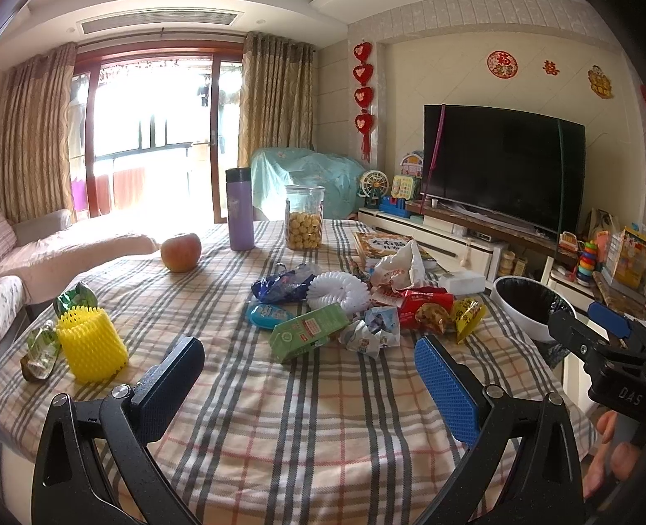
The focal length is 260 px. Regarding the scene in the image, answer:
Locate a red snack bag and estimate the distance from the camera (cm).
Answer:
(408, 309), 30.8 cm

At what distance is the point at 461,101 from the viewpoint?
4.778 ft

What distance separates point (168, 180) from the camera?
3.173 meters

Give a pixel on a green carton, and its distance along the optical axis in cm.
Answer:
(307, 330), 26.7 cm

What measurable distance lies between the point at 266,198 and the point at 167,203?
2.073 meters

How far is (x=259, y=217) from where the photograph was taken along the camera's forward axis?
7.971ft

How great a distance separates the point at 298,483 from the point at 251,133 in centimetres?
271.3

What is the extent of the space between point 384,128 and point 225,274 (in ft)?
7.128

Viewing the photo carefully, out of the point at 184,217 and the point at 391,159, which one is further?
the point at 184,217

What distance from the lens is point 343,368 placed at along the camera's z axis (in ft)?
0.878

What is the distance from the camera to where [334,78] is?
2366mm

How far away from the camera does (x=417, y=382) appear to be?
24.3 cm

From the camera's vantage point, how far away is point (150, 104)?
2.457 meters

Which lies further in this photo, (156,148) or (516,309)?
(156,148)

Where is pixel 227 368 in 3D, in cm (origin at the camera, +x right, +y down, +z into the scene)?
(-10.5, 11.8, 25.3)

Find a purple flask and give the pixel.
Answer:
(240, 210)

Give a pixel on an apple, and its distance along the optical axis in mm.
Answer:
(181, 251), 458 mm

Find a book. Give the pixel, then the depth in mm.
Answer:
(379, 245), 581 mm

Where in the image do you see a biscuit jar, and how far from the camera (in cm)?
[304,218], 58.5 cm

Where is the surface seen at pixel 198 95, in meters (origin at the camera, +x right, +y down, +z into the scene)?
(-1.628, -2.262, 2.596)

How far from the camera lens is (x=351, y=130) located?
7.527 feet

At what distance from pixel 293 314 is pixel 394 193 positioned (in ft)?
6.074
